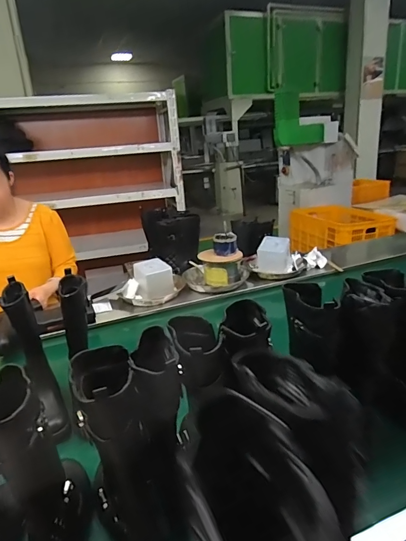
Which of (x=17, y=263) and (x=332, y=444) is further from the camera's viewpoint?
(x=17, y=263)

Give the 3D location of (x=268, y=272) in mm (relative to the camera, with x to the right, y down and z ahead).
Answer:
(249, 8, 1411)

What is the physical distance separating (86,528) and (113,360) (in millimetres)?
246

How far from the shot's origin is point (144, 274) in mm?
1276

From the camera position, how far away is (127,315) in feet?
4.23

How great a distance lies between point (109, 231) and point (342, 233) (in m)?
1.58

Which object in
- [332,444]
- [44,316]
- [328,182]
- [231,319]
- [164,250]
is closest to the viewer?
[332,444]

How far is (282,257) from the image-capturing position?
1.38 m

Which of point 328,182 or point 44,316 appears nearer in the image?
point 44,316

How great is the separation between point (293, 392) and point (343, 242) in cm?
204.1

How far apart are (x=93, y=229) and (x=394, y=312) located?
2.33m

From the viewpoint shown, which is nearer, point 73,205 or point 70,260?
point 70,260

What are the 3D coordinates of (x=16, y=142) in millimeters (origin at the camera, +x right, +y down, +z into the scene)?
(-1214, -830, 2413)

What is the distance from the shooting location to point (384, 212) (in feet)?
7.78

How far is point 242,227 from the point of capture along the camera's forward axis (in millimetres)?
1824

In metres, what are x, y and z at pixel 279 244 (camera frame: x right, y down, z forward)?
(0.286, -0.098, 1.392)

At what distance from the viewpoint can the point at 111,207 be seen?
2.58m

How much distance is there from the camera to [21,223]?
4.571 ft

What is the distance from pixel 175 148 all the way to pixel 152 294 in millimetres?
1433

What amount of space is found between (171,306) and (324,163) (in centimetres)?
191.4

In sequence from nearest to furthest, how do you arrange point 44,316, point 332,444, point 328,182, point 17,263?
point 332,444, point 44,316, point 17,263, point 328,182

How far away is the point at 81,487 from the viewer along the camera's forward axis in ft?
1.95

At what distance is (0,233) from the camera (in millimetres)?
1368
